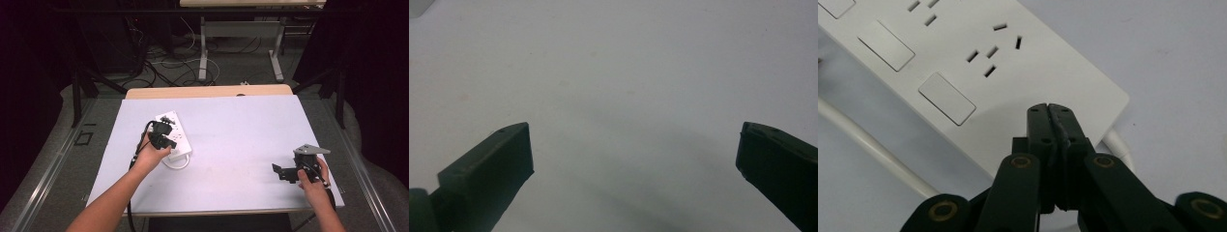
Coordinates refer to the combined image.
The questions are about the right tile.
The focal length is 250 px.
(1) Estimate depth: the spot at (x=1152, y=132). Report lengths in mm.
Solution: 159 millimeters
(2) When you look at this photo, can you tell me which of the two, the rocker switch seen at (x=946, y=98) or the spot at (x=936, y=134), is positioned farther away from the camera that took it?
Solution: The spot at (x=936, y=134)
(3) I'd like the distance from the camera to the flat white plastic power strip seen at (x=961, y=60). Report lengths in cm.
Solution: 13.6 centimeters
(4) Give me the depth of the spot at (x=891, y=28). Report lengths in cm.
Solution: 13.7 centimeters
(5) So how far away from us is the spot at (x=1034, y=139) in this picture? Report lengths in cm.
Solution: 8.4 centimeters
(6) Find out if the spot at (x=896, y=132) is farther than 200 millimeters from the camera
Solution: No
